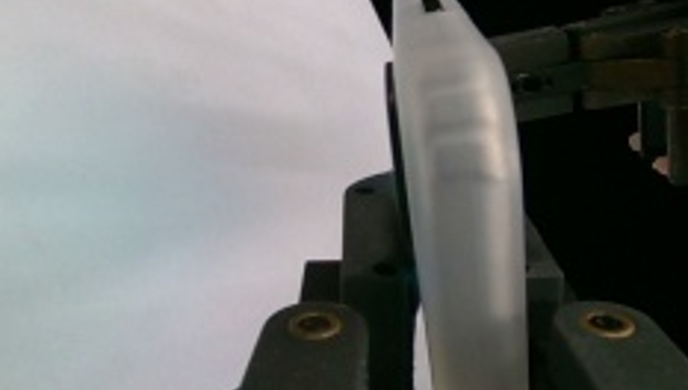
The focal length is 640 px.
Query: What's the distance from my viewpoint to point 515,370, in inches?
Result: About 3.1 in.
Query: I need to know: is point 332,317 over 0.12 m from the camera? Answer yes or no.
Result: no
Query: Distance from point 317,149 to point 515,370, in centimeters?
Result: Roughly 29.2 cm.
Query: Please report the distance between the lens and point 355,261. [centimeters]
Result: Point 355,261 sits about 9.2 cm away.
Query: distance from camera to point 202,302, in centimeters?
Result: The depth is 23.5 cm.
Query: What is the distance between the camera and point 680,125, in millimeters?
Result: Looks like 175 mm.
